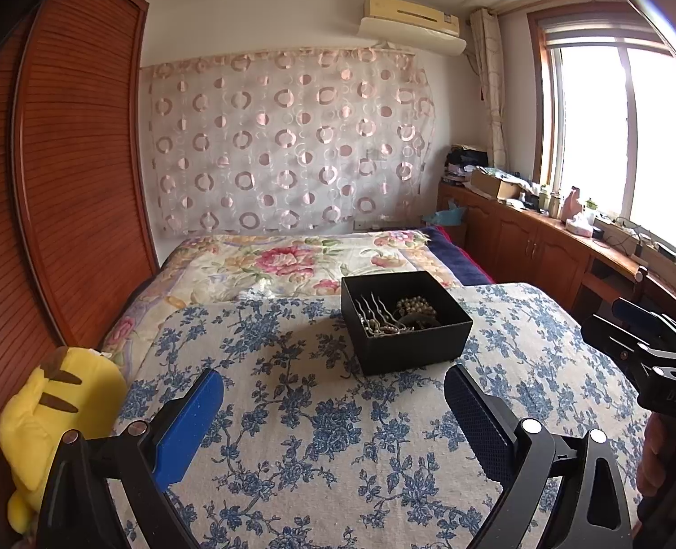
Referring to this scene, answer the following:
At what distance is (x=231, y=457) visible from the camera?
0.628ft

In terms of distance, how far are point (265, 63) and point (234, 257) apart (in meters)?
1.529

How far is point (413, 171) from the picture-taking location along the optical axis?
6.959ft

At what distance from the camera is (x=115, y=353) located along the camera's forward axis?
1.796 ft

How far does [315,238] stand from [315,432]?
1262 mm

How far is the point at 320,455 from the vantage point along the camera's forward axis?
0.662 ft

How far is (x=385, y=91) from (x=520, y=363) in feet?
7.132

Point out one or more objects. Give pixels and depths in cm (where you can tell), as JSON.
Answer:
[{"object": "blue-flowered bedspread", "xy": [335, 435], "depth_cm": 22.1}, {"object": "wooden wardrobe", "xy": [66, 165]}, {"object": "yellow plush toy", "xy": [51, 417]}, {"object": "floral quilt", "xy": [299, 260], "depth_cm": 125.7}, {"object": "black open box", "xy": [406, 321], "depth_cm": 34.7}]

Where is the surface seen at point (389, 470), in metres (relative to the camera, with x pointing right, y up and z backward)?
(0.044, -0.164, -0.186)

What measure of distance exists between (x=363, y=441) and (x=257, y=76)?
2.230 m

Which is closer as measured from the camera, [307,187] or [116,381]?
[116,381]

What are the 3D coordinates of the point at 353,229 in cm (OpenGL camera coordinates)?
(12.6, 37.7, -229.0)

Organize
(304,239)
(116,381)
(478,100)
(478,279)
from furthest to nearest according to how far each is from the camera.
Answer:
(478,100)
(304,239)
(478,279)
(116,381)

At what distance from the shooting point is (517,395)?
0.245 m

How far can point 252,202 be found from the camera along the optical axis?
2.037 m

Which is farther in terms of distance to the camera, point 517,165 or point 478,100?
point 478,100

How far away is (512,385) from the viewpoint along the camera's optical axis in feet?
0.849

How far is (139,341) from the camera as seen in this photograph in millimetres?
600
